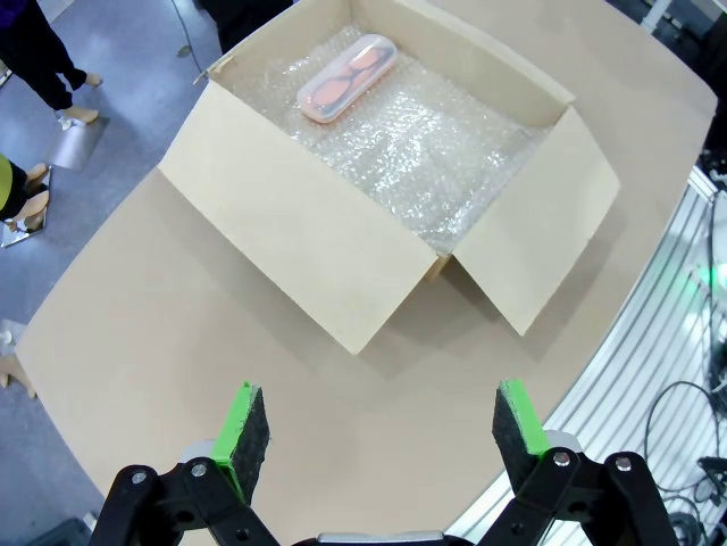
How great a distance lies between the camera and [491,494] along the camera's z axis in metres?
0.495

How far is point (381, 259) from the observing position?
38.3 cm

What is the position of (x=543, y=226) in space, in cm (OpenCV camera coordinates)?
(18.6, -5.4, 39.4)

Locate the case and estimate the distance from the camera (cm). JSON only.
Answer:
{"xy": [348, 76], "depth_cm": 50.5}

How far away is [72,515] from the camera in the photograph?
4.203ft

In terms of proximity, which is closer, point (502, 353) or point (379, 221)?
point (379, 221)

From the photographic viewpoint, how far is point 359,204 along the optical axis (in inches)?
15.23

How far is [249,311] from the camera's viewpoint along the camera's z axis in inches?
18.45

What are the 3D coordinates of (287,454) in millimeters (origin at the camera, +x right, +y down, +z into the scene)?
(-84, 197, 429)

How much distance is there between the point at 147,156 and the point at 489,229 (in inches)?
69.81

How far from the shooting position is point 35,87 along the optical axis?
4.278 ft

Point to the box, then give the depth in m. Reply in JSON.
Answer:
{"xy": [306, 246], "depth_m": 0.405}

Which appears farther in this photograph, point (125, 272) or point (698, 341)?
point (698, 341)

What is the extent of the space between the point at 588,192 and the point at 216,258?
1.480 feet

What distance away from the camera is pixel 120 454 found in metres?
0.430

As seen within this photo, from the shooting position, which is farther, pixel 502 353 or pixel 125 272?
pixel 125 272

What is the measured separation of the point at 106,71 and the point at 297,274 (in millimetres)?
2348

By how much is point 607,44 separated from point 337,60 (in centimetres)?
48.6

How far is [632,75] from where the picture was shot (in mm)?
540
